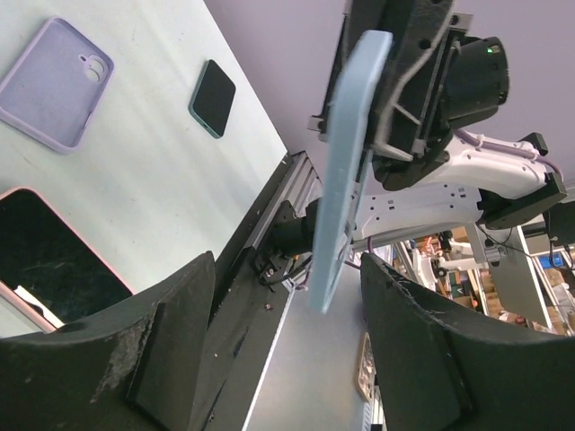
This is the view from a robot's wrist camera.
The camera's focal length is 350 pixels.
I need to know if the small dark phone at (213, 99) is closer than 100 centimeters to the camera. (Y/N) Y
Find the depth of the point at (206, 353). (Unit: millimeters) 426 millimeters
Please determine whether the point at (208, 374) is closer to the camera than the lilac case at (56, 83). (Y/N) N
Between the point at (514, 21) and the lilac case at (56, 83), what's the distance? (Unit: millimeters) 695 millimeters
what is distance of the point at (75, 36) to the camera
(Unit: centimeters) 38.9 centimeters
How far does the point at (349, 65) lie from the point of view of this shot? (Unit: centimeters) 13.3 centimeters
